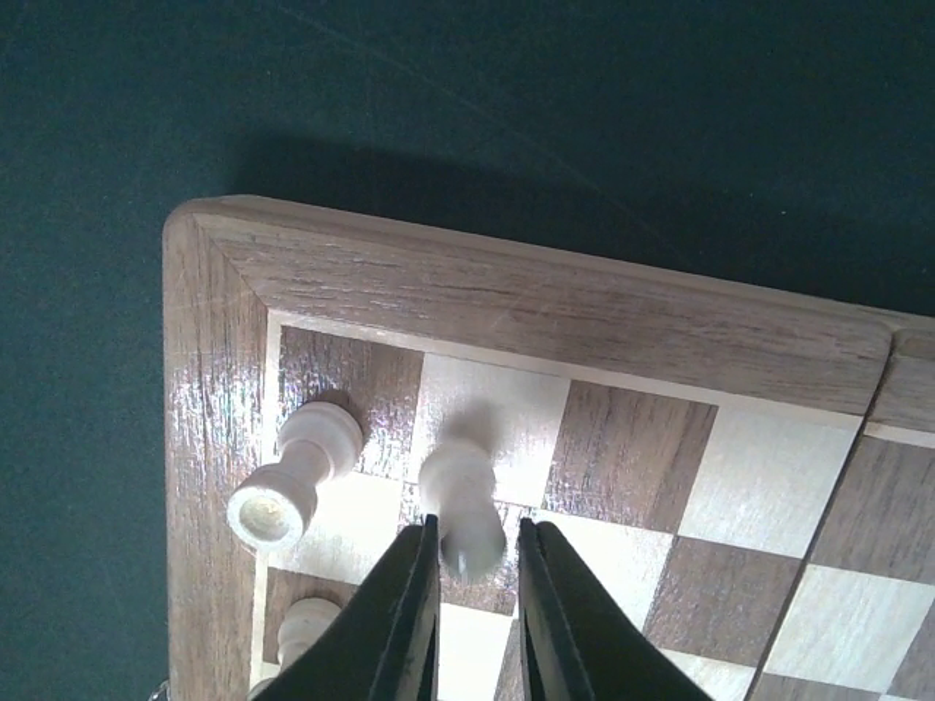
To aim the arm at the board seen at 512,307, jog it 0.6 centimeters to the right and 3.1 centimeters up.
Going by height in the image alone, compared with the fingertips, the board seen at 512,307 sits higher.
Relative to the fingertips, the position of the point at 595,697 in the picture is lower.
